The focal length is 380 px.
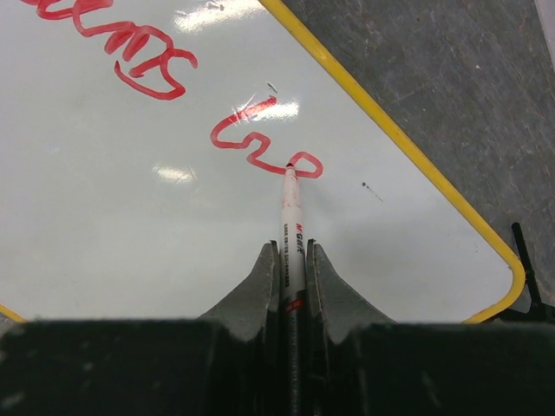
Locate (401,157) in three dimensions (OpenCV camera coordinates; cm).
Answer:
(5.8, -2.4, 17.2)

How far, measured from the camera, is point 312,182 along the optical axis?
0.611ft

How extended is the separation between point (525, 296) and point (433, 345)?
0.488 meters

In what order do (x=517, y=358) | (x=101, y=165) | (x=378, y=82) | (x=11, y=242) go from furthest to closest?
(x=378, y=82) > (x=11, y=242) > (x=101, y=165) > (x=517, y=358)

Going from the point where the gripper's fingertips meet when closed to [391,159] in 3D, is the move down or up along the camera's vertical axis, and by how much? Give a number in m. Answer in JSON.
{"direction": "up", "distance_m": 0.040}

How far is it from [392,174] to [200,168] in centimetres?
9.6

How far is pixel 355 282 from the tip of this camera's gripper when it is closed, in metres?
0.077

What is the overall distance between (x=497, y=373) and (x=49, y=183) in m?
0.236

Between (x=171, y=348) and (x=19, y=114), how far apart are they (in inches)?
8.35

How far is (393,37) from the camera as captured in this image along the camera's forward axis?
1.295ft

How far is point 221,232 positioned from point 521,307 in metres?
0.394

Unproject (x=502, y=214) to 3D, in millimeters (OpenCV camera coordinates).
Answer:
(274, 8, 437)

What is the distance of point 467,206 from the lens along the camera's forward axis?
0.180 m

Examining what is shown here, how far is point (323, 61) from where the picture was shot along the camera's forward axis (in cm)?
15.8

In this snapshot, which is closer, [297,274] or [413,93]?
[297,274]

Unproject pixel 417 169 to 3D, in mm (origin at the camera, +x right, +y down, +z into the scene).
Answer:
(67, -18, 174)

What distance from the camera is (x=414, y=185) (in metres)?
0.178

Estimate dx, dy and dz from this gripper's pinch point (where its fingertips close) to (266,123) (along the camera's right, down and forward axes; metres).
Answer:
(-0.013, -0.057, 0.027)

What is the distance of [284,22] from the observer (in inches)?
6.05

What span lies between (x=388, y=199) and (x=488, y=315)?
98 millimetres

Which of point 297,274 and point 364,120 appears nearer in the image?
point 297,274

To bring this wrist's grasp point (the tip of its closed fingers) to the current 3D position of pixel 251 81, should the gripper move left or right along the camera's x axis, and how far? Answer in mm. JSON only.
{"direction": "left", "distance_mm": 19}

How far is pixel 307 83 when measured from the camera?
0.539 ft

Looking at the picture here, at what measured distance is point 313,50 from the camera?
0.514 feet

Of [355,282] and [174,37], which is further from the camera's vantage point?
[355,282]

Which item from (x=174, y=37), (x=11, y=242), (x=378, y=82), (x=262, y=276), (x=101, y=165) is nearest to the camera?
(x=262, y=276)

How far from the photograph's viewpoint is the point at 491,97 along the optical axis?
1.420ft
